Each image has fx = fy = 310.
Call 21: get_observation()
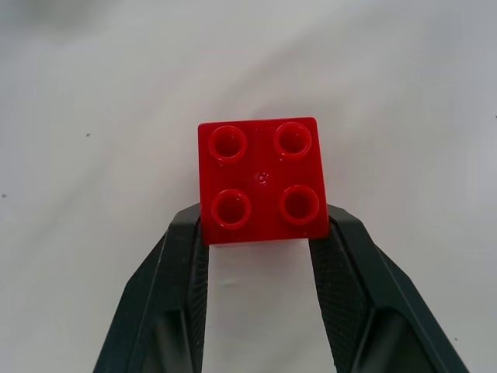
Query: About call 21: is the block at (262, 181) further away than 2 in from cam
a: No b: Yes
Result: b
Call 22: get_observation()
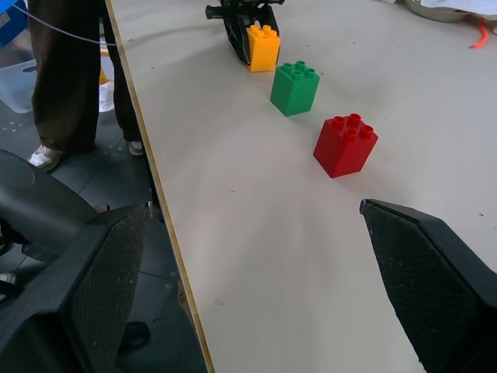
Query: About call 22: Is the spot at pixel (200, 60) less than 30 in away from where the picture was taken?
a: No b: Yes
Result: b
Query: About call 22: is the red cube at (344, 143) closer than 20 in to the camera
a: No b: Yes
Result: b
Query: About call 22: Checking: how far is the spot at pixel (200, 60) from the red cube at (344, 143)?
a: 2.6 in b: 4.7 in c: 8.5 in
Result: c
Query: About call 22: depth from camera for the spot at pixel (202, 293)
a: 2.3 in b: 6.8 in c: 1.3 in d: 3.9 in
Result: b
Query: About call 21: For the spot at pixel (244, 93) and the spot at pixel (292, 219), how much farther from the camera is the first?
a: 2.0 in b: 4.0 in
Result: a
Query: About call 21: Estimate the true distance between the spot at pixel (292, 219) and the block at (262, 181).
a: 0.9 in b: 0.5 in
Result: b
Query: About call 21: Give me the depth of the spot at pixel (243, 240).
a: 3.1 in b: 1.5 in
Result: a
